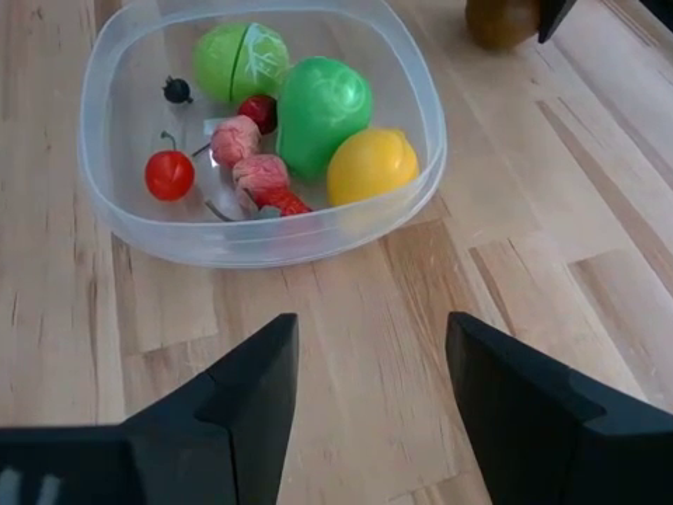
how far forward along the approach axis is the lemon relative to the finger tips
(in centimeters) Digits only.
11.8
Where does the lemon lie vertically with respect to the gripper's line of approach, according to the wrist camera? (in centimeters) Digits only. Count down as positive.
-2.0
